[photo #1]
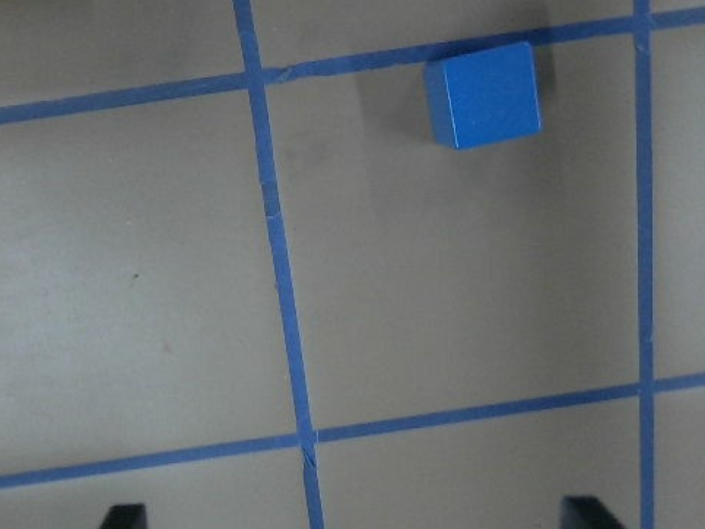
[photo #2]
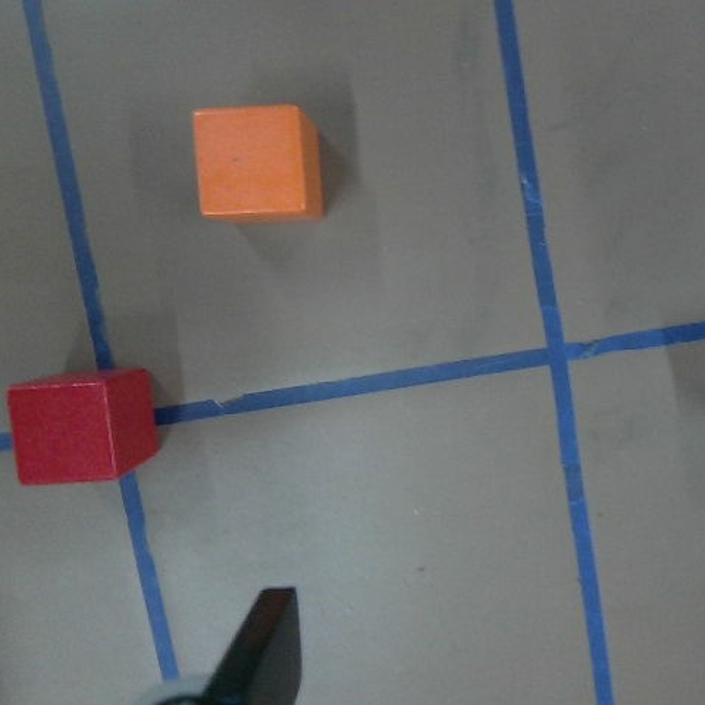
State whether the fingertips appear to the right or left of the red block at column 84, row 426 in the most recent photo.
Right.
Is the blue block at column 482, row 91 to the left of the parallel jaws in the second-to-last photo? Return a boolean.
False
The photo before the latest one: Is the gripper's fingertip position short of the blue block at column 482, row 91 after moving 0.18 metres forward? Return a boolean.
True
